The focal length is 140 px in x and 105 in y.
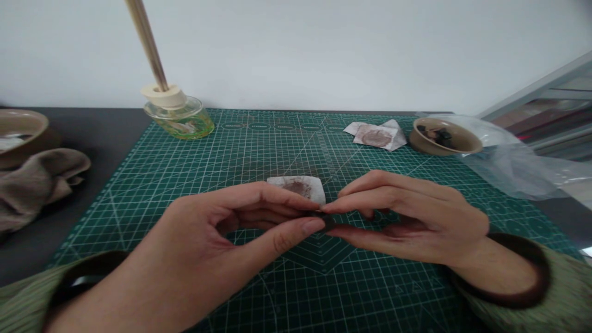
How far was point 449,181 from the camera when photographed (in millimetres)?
233

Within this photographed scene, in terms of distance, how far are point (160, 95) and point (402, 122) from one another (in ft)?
1.452

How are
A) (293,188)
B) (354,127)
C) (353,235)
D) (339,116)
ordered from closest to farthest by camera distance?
(353,235), (293,188), (354,127), (339,116)

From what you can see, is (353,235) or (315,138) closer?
(353,235)

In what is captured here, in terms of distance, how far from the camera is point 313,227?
3.81 inches

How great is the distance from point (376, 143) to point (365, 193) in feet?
0.672

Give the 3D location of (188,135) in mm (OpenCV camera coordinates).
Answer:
(-163, -65, 223)

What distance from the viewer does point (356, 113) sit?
333mm

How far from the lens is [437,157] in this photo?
0.269 m

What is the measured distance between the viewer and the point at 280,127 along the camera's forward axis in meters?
0.274

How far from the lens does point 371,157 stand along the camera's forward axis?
0.824 ft

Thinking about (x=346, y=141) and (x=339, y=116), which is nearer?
(x=346, y=141)

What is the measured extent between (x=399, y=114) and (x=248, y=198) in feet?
1.424

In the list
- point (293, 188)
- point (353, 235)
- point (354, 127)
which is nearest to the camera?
point (353, 235)

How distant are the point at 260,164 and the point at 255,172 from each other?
2.0 centimetres

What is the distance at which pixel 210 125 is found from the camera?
23.8 centimetres

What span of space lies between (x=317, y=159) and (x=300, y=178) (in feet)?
0.187

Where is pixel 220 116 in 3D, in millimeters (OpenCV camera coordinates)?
(-138, -127, 273)

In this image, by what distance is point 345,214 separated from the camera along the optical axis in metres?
0.183

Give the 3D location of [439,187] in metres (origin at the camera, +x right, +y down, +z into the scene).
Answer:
(0.101, 0.019, 0.100)

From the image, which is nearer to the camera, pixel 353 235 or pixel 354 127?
pixel 353 235

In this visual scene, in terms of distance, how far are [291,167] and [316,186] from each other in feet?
0.180

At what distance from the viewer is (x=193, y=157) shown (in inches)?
8.35
